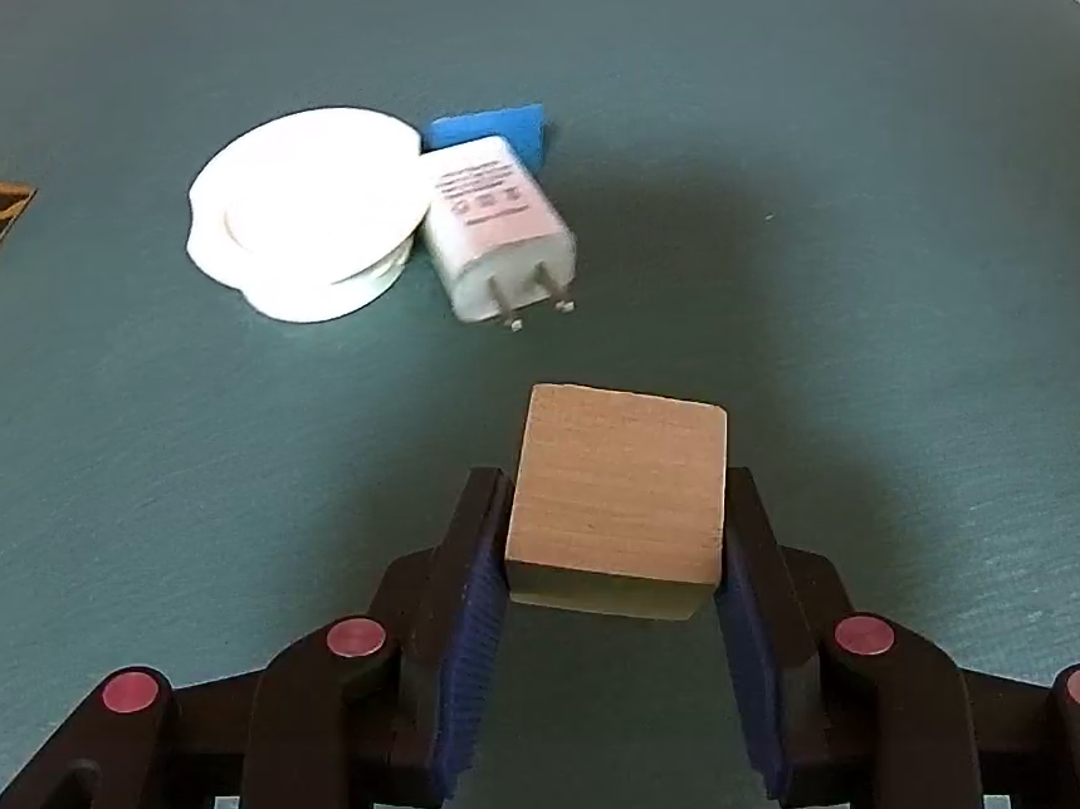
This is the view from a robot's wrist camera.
(1) Trimming the picture strip by strip from its top, does the pale wooden cube seen at (622, 474) survive longer than the white plug adapter? Format: JSON
Solution: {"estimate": "yes"}
(2) If the image is revealed gradually from the bottom up, which of the pale wooden cube seen at (622, 474) or the white plug adapter appears first? Format: JSON
Solution: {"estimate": "the pale wooden cube"}
